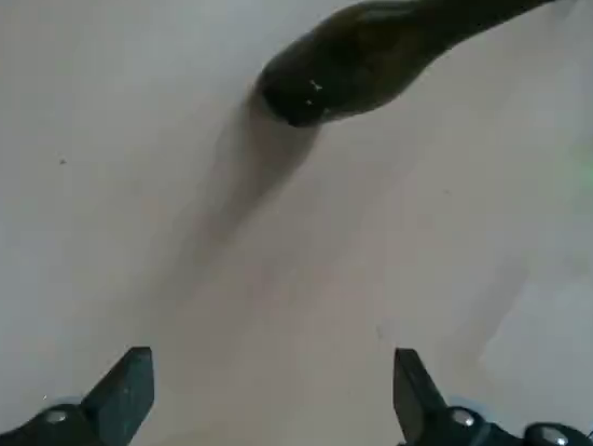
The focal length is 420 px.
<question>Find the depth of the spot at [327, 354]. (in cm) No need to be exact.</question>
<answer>The camera is 50 cm from the spot at [327, 354].</answer>
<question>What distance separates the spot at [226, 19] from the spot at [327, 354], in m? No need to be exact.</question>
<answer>Roughly 0.38 m in a straight line.</answer>
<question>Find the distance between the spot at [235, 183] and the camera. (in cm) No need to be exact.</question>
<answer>The depth is 43 cm.</answer>
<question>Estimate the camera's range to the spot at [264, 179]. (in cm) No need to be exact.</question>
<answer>Depth: 45 cm.</answer>
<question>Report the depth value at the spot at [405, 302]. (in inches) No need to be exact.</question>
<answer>21 in from the camera.</answer>
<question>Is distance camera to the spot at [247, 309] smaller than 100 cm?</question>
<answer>Yes.</answer>
